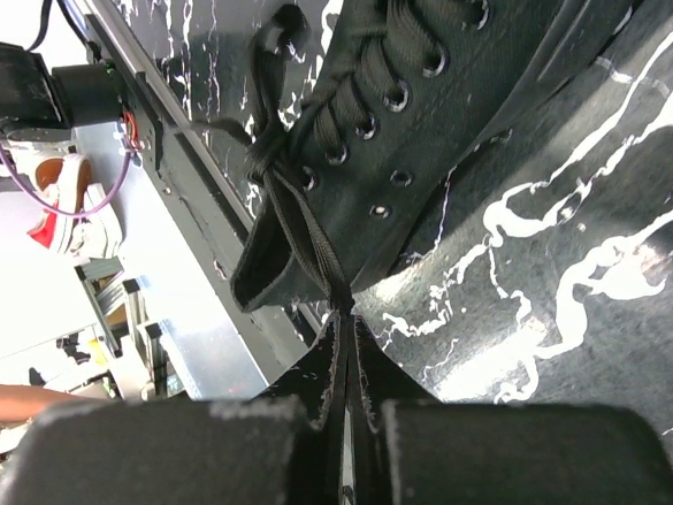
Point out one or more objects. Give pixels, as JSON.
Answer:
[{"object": "flat black lace", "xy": [307, 231]}]

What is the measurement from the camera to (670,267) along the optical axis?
138mm

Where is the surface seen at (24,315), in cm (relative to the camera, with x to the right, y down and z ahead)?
(-161.2, 32.9, 235.9)

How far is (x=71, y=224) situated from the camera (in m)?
0.830

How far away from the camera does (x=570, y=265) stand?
166 mm

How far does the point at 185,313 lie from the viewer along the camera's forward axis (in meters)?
0.654

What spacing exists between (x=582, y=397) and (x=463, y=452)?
0.590 feet

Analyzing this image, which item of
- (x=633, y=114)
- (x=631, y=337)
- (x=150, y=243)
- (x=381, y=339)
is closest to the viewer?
(x=633, y=114)

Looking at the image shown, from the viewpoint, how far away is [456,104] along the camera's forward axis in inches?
5.37

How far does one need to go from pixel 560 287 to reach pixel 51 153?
96.6 centimetres

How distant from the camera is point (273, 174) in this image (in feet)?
0.521

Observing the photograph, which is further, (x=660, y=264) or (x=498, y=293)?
(x=498, y=293)

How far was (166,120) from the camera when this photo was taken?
0.458m

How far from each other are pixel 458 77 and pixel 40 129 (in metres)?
0.472

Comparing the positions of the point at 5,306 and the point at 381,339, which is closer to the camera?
the point at 381,339

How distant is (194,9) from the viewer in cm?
33.8

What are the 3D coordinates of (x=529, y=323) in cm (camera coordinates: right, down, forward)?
(8.3, 3.0, 18.8)

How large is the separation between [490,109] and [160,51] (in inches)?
14.80
